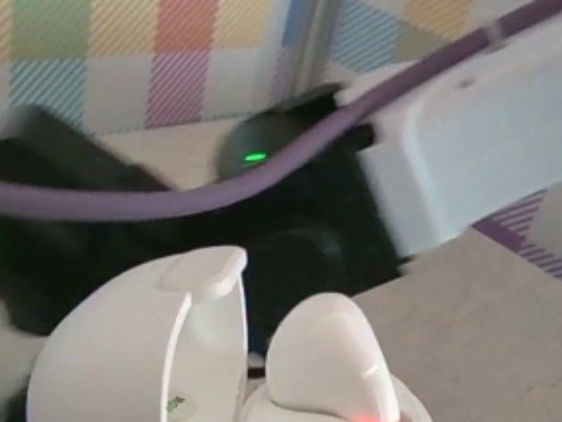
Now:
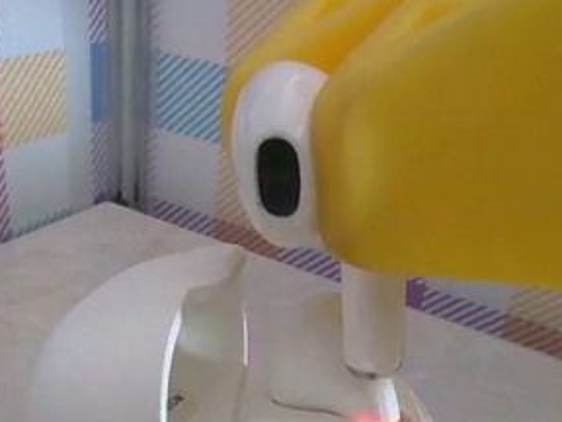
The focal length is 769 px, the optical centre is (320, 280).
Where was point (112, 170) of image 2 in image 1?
[287, 88]
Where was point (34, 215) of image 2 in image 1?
[219, 109]
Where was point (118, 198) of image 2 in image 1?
hidden
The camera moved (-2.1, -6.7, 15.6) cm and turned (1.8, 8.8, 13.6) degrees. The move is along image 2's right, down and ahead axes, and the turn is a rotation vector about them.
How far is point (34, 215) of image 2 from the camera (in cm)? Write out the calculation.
Match in image 1: (219, 109)
Lens distortion: small
Without the rotation = (219, 109) rotated by (-1.8, -8.8, -13.6) degrees = (61, 172)
Parallax in y = 172 - 215 = -43 px
Pixels from centre = 172 - 280 = -108 px
Depth = (focal length * move down - pixels from centre * move ahead) / parallax = (769 * (-6.7) - (-108) * 15.6) / (-43) = (-5152.3 - (-1684.8)) / (-43) = -3467.5 / (-43) = 80.6 cm
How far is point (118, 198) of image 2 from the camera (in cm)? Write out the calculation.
Match in image 1: hidden, so can't triangulate
Estimated depth: about 92.1 cm
